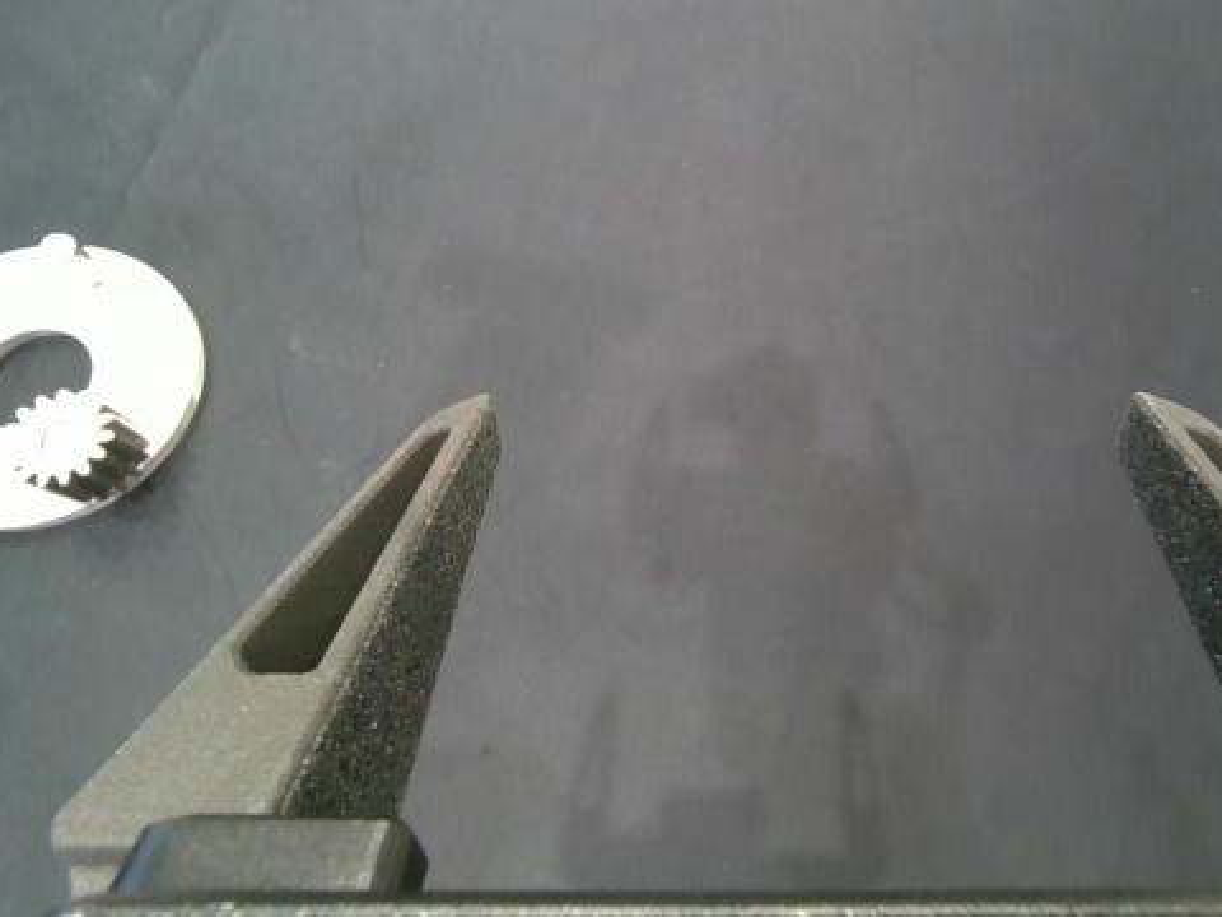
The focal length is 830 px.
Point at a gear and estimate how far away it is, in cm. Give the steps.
Location: (80, 447)
Endpoints: (47, 488), (100, 403)
Size in the image = sqrt((100 - 47)^2 + (488 - 403)^2) = 100 px
Physical size ≈ 3.8 cm
Distance = focal length * physical size / size in the image = 830 * 3.8 / 100 = 31.5 cm
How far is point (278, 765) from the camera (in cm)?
6.8
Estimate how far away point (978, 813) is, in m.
0.34
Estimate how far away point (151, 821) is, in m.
0.06
